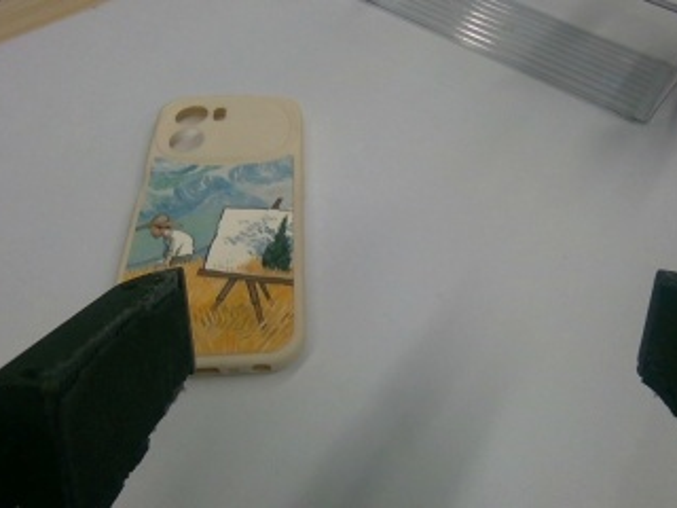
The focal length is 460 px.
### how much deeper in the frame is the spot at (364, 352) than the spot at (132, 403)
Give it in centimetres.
About 13.3 cm.

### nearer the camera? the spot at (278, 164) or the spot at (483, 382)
The spot at (483, 382).

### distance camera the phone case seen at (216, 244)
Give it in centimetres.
About 22.3 cm.

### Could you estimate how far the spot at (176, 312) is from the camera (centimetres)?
About 8.3 cm.

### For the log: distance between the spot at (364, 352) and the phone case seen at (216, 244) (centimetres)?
About 8.6 cm.

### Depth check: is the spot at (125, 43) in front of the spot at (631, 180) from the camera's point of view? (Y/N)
N.

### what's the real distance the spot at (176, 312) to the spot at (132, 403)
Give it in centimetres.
About 1.7 cm.

